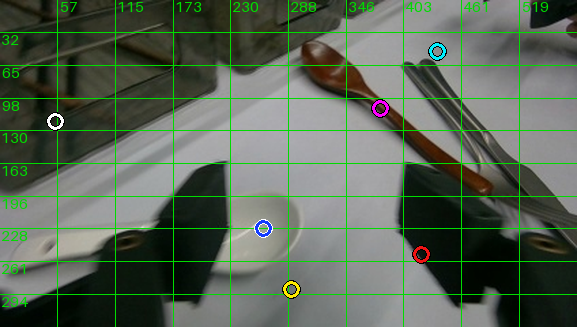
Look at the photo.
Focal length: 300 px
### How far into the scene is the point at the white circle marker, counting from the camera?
0.154 m

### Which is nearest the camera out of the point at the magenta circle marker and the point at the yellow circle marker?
The point at the yellow circle marker

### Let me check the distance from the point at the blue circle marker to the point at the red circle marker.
0.091 m

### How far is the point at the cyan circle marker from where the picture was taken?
0.311 m

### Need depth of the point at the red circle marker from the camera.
0.086 m

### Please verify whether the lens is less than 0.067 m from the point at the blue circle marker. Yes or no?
No

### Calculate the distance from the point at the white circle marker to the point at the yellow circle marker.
0.149 m

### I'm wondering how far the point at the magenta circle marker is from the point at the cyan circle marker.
0.148 m

